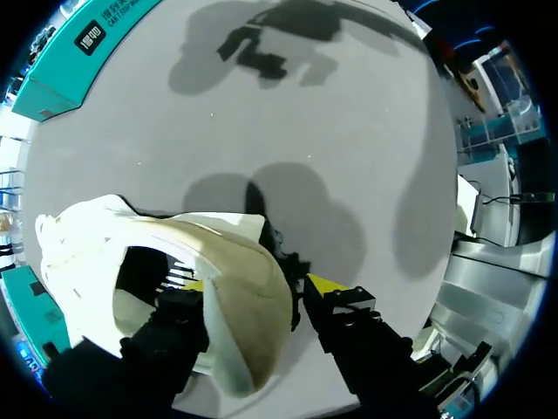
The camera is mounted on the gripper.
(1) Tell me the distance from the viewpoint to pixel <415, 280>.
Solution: Approximately 0.169 m.
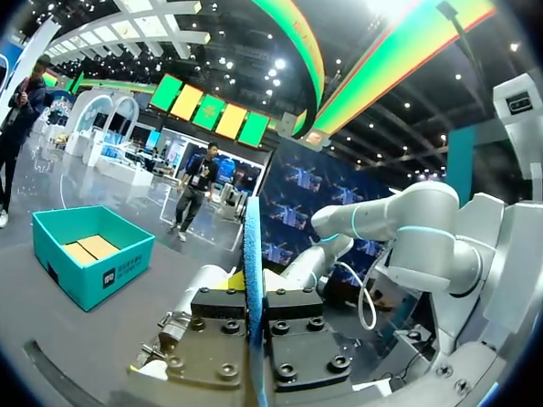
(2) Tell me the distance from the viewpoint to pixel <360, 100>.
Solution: Approximately 4.331 m.
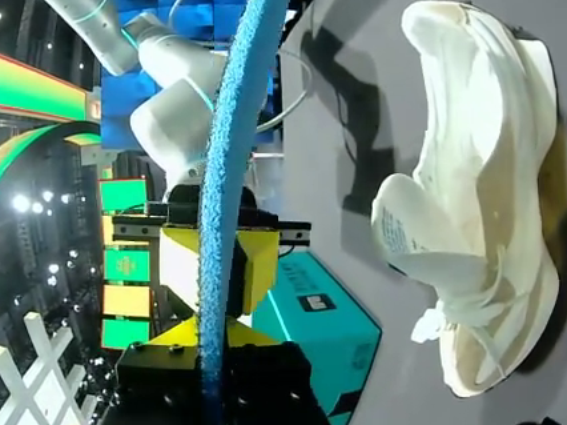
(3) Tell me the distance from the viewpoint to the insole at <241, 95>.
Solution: Approximately 0.058 m.
